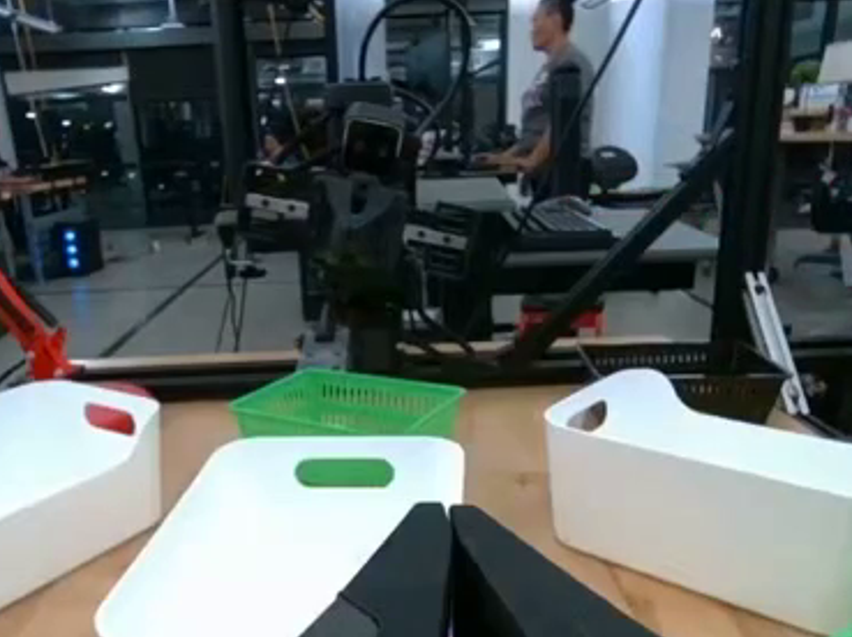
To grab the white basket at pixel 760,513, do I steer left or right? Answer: I'd say right.
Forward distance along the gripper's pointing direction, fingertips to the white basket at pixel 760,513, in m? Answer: I'd say 0.23 m.
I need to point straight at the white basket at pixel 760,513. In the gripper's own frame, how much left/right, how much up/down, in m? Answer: Move 0.18 m to the right and 0.12 m down.
